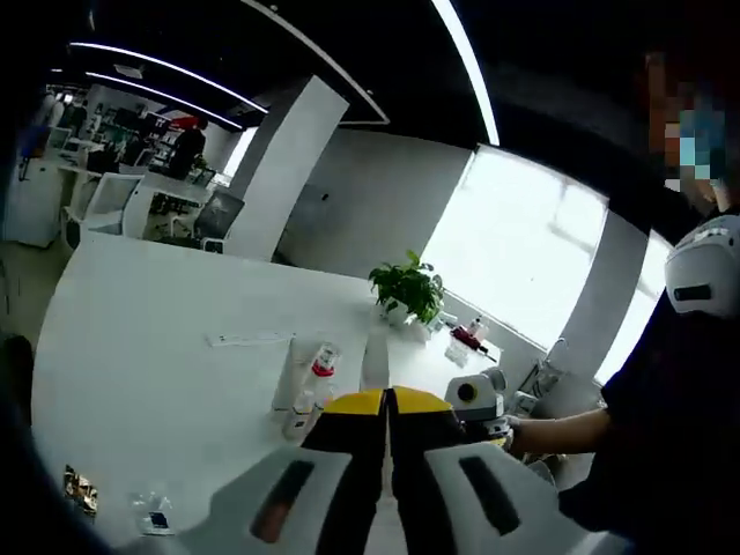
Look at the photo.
[INFO] the surface at (406, 331) camera range: 1.2 m
[INFO] the surface at (313, 115) camera range: 2.4 m
[INFO] the surface at (527, 234) camera range: 2.2 m
[INFO] the surface at (386, 239) camera range: 2.9 m
[INFO] the surface at (359, 176) camera range: 3.3 m
